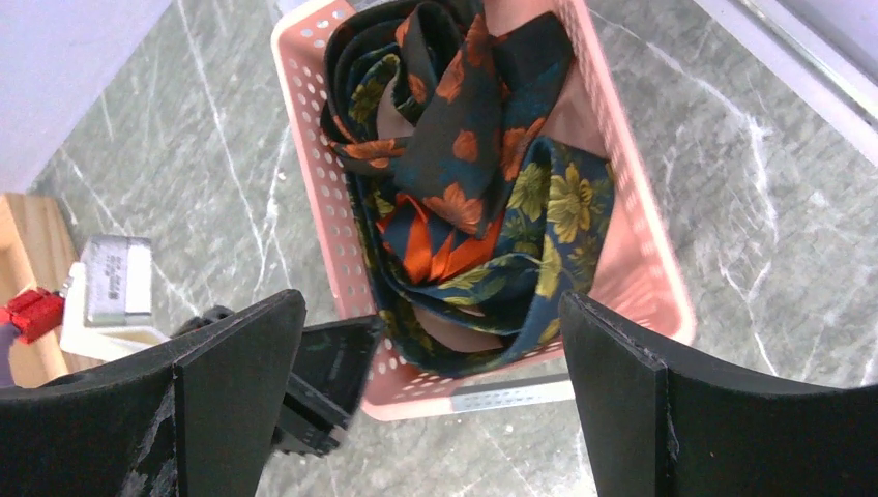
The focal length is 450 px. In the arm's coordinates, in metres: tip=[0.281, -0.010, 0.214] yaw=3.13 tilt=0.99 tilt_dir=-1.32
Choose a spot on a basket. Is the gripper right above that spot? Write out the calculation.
Basket: pixel (638, 289)
Spot straight below the gripper: (536, 288)
Offset right in the image ≈ 0.067 m
Offset up in the image ≈ 0.000 m
Image right, in the arm's axes = (cos(yaw), sin(yaw)) = (cos(3.13), sin(3.13)) = (-1.000, 0.012)
Image up, in the arm's axes = (-sin(yaw), cos(yaw)) = (-0.012, -1.000)
Move = offset right × image right + offset up × image up = 0.067 × (-1.000, 0.012) + 0.000 × (-0.012, -1.000) = (-0.067, 0.001) m
Goal = tip + move = (0.281, -0.010) + (-0.067, 0.001) = (0.214, -0.009) m
Length of the move = √((-0.067)² + 0.001²) = 0.067 m
Lined up (within 0.02 m)? 0.067 ≥ 0.02, so no
